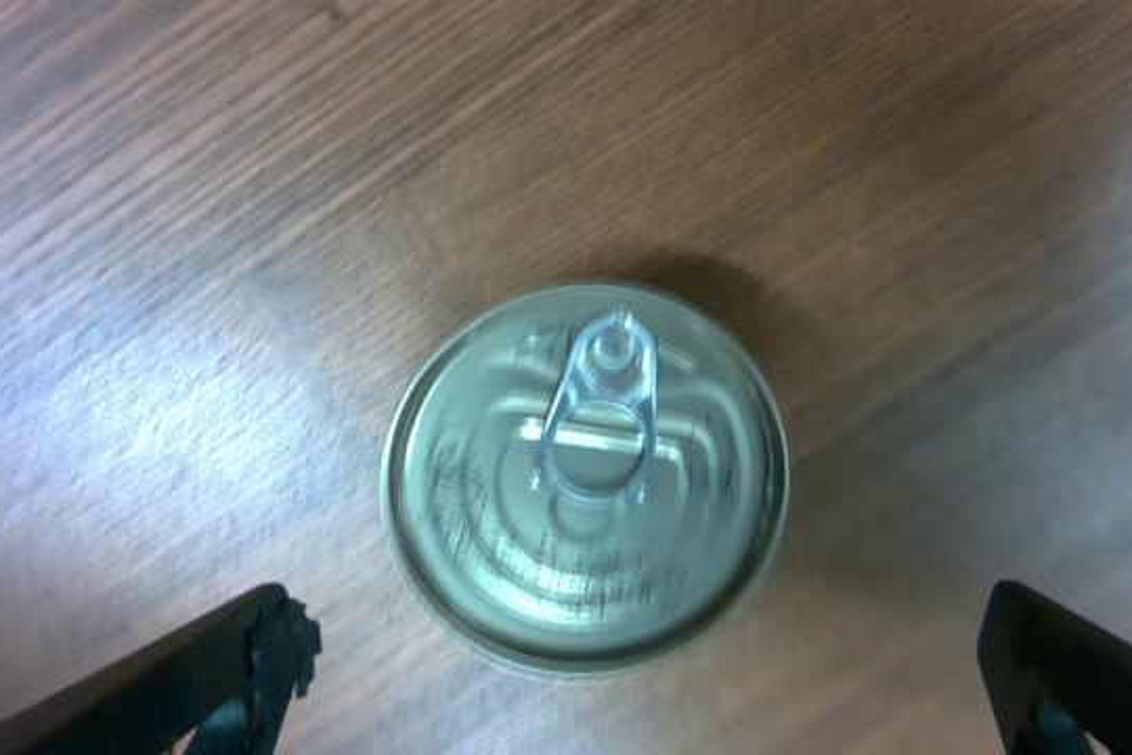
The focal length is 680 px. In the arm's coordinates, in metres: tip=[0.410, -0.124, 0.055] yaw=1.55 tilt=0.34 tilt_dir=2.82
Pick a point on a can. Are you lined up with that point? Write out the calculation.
Can: at (588, 462)
Spot straight below the gripper: (618, 532)
Offset right in the image ~ -0.005 m
Offset up in the image ~ 0.014 m
Image right, in the arm's axes = (cos(yaw), sin(yaw)) = (cos(1.55), sin(1.55)) = (0.021, 1.000)
Image up, in the arm's axes = (-sin(yaw), cos(yaw)) = (-1.000, 0.021)
Move = offset right * image right + offset up * image up = -0.005 * (0.021, 1.000) + 0.014 * (-1.000, 0.021) = (-0.014, -0.005) m
New position = tip + move = (0.410, -0.124) + (-0.014, -0.005) = (0.396, -0.129) m
Distance to move = sqrt((-0.014)**2 + (-0.005)**2) = 0.015 m
Lined up (within 0.02 m)? 0.015 < 0.02, so yes
